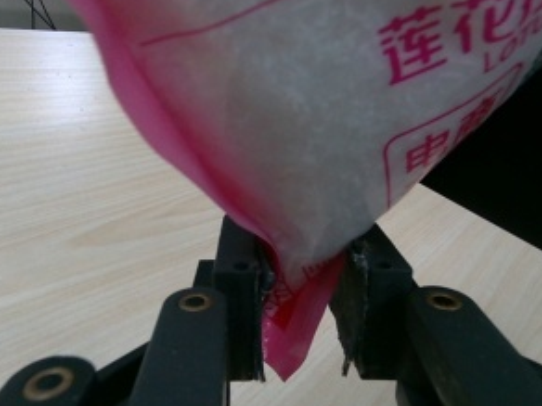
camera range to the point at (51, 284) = 16.0 cm
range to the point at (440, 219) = 29.9 cm
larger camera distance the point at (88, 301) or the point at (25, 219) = the point at (25, 219)
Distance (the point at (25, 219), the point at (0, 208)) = 1.4 cm
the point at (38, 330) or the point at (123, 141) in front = the point at (38, 330)
